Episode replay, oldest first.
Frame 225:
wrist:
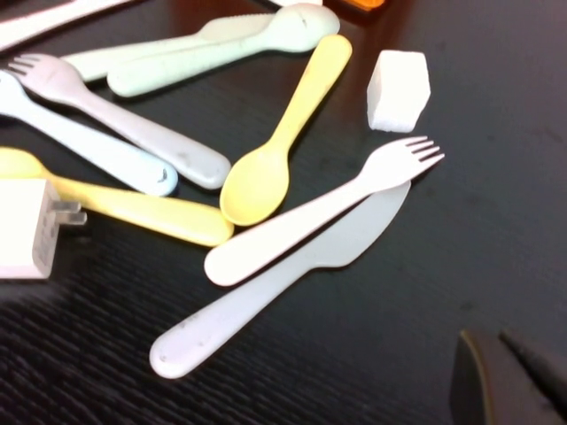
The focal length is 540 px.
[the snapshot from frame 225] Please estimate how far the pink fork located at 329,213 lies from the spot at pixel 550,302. approx. 5.0 inches
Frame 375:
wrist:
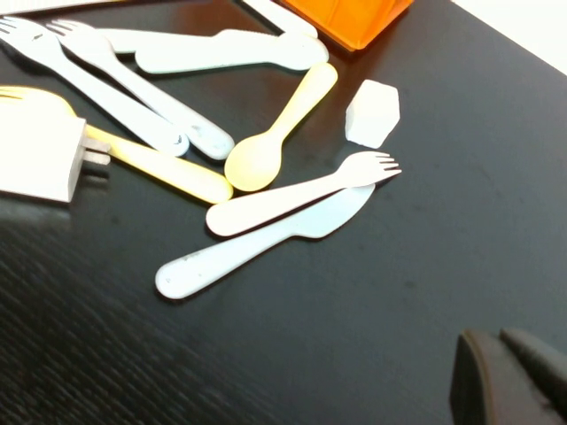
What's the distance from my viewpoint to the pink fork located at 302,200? approx. 13.9 inches
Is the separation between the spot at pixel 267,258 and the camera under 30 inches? yes
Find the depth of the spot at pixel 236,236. approx. 12.9 inches
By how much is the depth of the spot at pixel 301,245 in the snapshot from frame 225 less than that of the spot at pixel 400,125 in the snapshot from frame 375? 5.6 inches
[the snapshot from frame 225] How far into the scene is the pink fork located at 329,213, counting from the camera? approx. 11.7 inches
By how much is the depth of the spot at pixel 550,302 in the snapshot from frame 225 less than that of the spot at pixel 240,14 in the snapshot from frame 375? 6.1 inches
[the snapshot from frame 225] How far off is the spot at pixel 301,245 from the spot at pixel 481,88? approx. 6.7 inches
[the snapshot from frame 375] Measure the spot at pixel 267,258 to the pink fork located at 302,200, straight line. approx. 2.0 inches
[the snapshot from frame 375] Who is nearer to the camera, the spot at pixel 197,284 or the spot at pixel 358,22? the spot at pixel 197,284
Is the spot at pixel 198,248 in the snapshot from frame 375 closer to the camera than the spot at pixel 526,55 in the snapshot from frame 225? yes
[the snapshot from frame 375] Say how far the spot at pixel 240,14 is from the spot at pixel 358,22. approx. 3.8 inches
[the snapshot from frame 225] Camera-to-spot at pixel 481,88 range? approx. 14.0 inches
